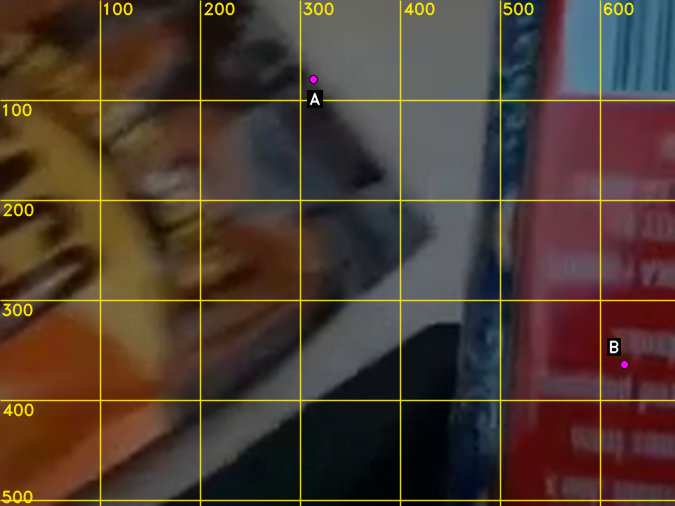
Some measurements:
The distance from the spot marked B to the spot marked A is 9 cm.
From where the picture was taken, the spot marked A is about 15 cm away.
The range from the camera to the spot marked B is 7 cm.
